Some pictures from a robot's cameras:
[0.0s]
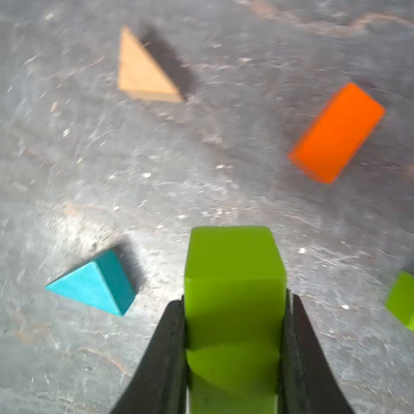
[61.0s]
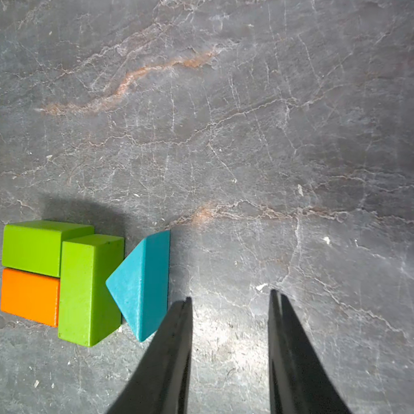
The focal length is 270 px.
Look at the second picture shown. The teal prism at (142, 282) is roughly 0.040 m across.
